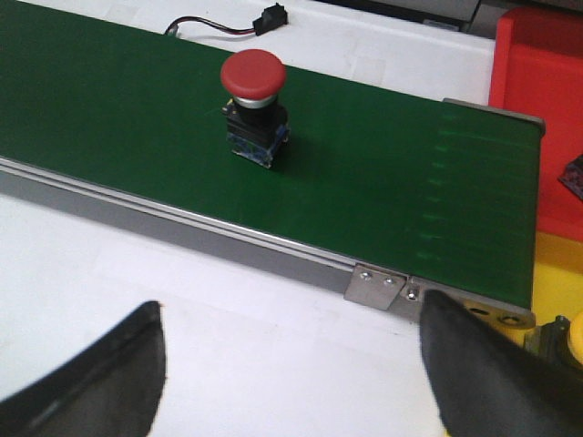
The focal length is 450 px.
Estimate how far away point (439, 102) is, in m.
0.353
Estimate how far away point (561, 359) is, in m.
0.286
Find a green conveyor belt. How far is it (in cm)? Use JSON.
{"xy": [407, 184], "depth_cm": 31.8}
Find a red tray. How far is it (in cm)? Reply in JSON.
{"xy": [537, 73], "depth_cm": 46.2}
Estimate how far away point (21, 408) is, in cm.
6.9
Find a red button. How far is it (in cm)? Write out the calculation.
Location: (251, 73)
Edges: (220, 74), (285, 74)
Size in the image = 285 - 220 = 65 px
Physical size ~ 3.7 cm
Depth = focal length * physical size / size in the image = 450 * 3.7 / 65 = 25.6 cm
